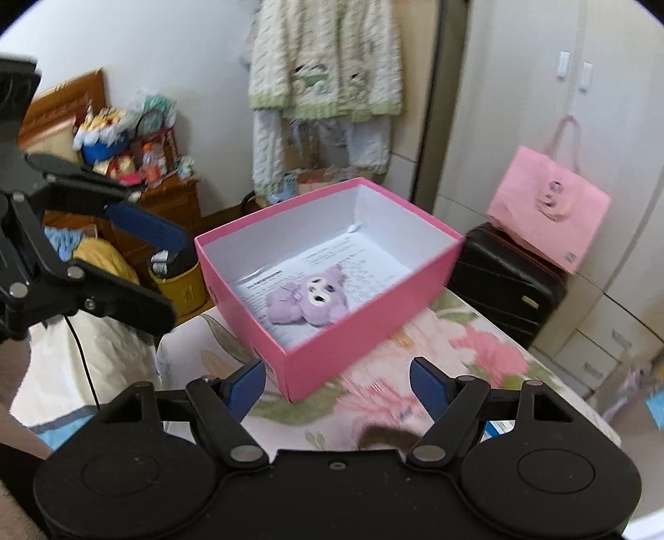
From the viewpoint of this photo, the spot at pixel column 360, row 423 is 31.4cm away.
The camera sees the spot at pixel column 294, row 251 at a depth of 47.4cm.
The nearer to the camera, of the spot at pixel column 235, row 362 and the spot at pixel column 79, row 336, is the spot at pixel column 235, row 362.
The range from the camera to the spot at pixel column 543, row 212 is 68.5cm.
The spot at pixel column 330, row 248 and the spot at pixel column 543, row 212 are 62.0cm apart.
